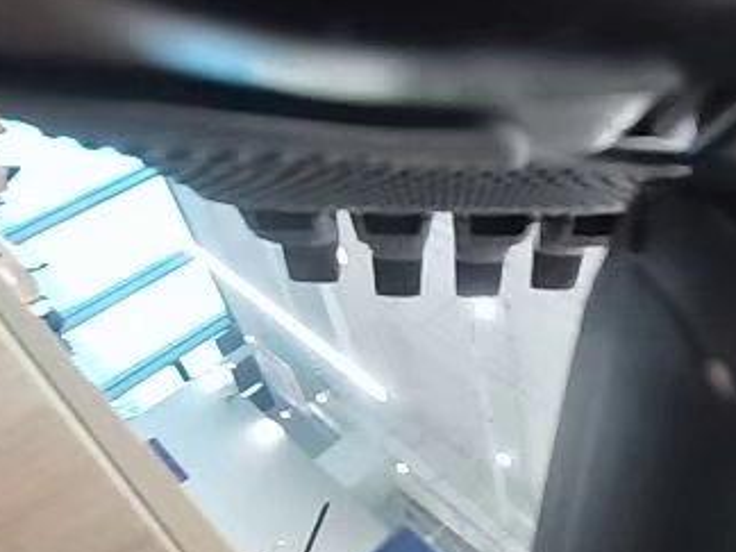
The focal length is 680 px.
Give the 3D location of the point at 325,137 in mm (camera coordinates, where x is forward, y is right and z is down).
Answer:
(60, -3, -11)

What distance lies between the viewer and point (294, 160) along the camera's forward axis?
0.065m

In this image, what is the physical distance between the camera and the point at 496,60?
0.163 feet

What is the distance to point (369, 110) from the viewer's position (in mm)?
55

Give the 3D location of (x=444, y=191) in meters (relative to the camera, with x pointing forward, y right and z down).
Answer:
(0.073, 0.008, -0.009)

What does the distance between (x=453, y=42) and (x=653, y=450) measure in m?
0.032

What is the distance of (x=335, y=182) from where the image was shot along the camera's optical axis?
0.073 meters

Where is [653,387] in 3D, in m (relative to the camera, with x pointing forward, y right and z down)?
(0.046, 0.020, 0.008)

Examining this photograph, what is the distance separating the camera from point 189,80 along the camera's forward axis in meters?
0.055

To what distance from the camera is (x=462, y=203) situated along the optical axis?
0.076 metres

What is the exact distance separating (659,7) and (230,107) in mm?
32

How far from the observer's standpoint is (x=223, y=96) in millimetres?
56

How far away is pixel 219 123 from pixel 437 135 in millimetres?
18

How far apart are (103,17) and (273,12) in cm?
1.2

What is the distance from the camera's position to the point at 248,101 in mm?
56

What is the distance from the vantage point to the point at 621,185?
0.210ft
